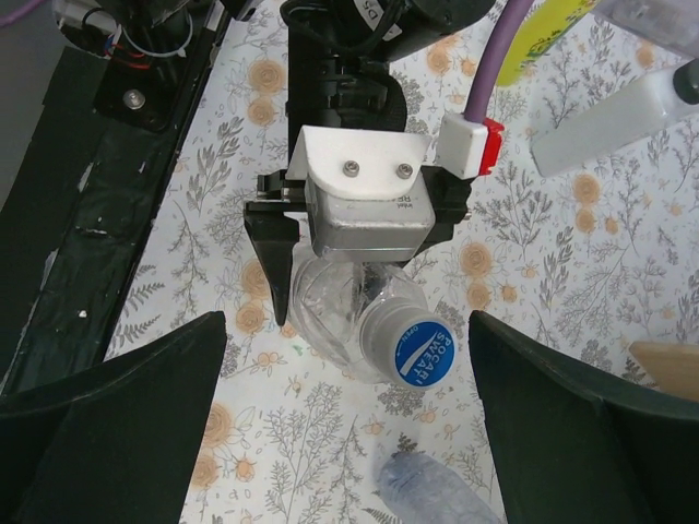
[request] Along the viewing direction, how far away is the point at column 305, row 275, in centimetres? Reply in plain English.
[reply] The depth of the point at column 305, row 275 is 22.4 centimetres.
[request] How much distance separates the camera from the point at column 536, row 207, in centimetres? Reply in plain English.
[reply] The range from the camera to the point at column 536, row 207 is 51.0 centimetres.
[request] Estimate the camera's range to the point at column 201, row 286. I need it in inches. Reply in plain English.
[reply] The point at column 201, row 286 appears at a camera distance of 16.3 inches.
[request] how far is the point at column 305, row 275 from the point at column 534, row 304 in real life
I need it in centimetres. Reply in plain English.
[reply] The estimated distance from the point at column 305, row 275 to the point at column 534, row 304 is 36.1 centimetres.
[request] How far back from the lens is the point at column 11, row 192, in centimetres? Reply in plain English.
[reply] The z-distance from the camera to the point at column 11, row 192 is 38.8 centimetres.
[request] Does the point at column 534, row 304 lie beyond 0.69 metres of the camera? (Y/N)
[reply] N.
